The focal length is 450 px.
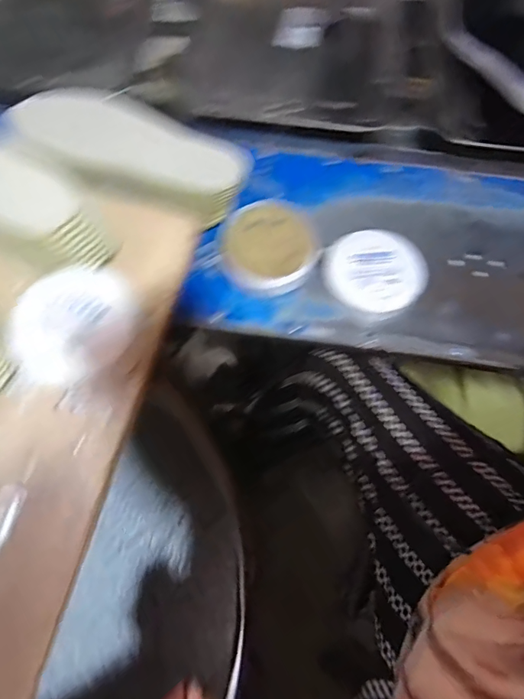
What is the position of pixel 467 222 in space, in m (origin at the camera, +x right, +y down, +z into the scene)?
(0.239, -0.148, 0.518)

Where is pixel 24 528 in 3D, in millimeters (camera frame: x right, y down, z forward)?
(-200, 150, 376)

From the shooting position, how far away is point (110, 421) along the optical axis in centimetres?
40.7

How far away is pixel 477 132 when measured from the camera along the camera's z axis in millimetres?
530

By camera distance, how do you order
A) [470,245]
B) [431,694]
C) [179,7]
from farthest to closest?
[179,7] → [470,245] → [431,694]

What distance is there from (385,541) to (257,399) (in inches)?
20.89

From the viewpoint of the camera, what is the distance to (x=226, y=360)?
42.17 inches

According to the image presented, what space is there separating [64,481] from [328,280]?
1.064ft

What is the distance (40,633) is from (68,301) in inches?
10.74

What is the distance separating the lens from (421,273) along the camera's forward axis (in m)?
0.487

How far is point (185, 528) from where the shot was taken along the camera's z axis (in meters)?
0.766

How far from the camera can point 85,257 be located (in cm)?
39.3

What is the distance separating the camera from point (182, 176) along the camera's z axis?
1.515 feet

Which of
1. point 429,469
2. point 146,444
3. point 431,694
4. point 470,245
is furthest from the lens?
point 146,444

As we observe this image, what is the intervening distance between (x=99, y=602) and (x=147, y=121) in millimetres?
748

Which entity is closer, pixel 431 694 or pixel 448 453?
pixel 431 694

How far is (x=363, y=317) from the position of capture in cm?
47.4

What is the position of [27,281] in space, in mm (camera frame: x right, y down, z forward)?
(-216, -63, 411)

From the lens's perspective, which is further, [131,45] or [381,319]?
[131,45]

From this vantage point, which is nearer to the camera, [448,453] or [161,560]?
[448,453]

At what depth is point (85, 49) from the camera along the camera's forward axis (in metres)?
0.699

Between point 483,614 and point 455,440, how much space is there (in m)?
0.234

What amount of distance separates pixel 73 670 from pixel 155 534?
0.236m
